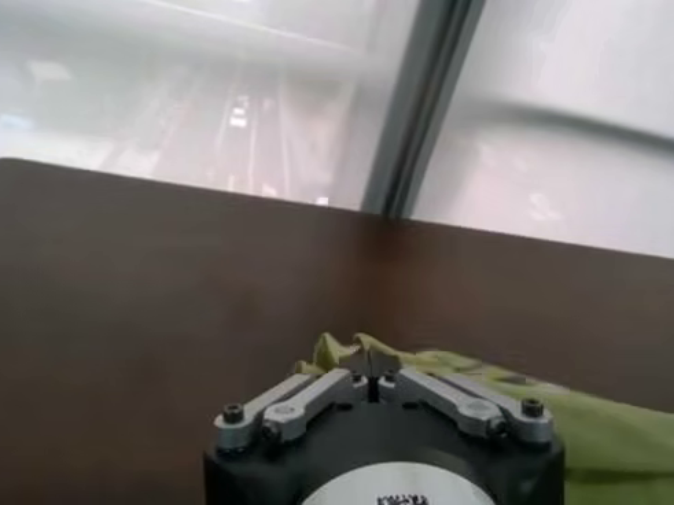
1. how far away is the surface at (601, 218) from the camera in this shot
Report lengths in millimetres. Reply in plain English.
Along the camera's viewing axis, the surface at (601, 218) is 865 mm out.
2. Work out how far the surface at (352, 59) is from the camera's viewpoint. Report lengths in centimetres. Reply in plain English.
The range from the camera to the surface at (352, 59) is 68 cm.
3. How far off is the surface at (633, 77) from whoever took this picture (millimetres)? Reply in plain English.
The surface at (633, 77) appears at a camera distance of 717 mm.
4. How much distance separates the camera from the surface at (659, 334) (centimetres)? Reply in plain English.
Measured from the camera, the surface at (659, 334) is 52 cm away.
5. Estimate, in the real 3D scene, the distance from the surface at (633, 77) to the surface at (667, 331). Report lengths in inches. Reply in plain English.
Between the surface at (633, 77) and the surface at (667, 331), the distance is 17 in.
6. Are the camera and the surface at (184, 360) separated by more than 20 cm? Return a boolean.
true
